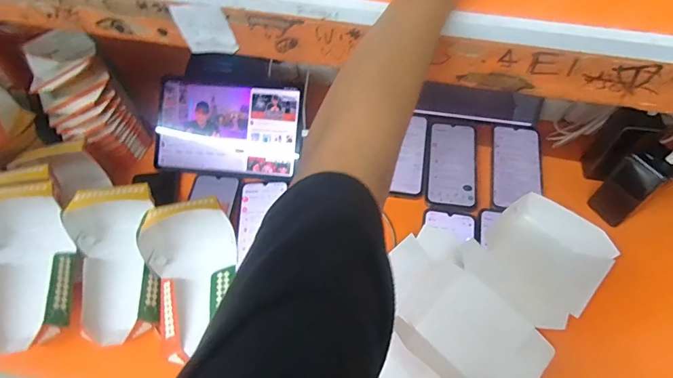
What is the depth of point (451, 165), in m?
0.694
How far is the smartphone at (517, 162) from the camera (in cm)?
68.4
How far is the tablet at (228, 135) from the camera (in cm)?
69.8
